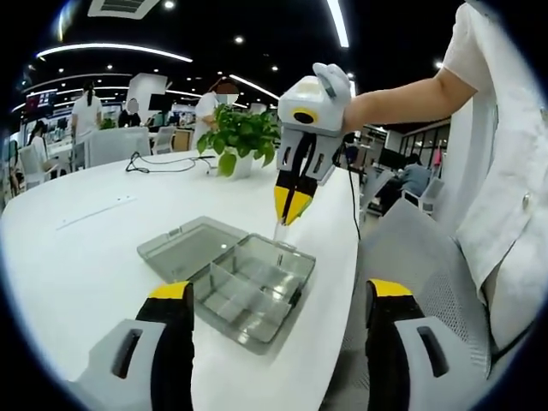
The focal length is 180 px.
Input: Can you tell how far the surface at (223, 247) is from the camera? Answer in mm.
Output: The camera is 279 millimeters from the surface at (223, 247).
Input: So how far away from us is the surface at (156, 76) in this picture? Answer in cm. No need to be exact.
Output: Somewhere near 329 centimeters.
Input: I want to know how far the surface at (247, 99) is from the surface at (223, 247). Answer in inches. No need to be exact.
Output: Roughly 240 inches in a straight line.
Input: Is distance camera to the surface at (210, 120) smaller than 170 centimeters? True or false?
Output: True.
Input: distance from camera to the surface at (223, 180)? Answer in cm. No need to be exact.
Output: It's about 68 centimeters away.
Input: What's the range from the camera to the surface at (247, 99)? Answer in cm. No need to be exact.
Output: It's about 517 centimeters away.
